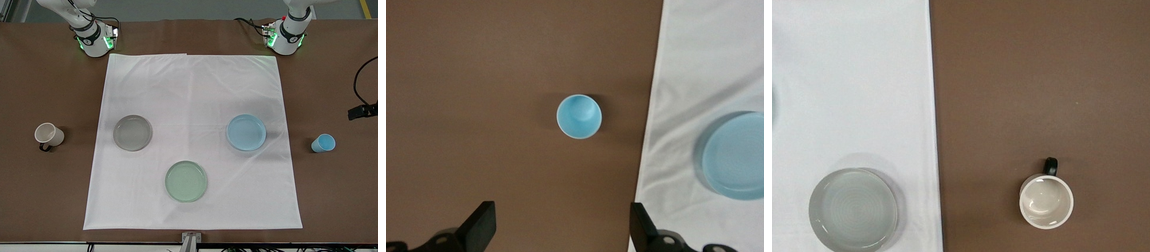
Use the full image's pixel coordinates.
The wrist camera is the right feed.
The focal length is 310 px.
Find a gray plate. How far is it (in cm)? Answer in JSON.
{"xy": [853, 210], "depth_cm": 63.9}
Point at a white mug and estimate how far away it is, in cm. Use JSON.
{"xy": [1046, 203], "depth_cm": 62.8}
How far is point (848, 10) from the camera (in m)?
0.615
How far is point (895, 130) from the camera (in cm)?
63.0
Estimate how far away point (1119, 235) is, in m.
0.632
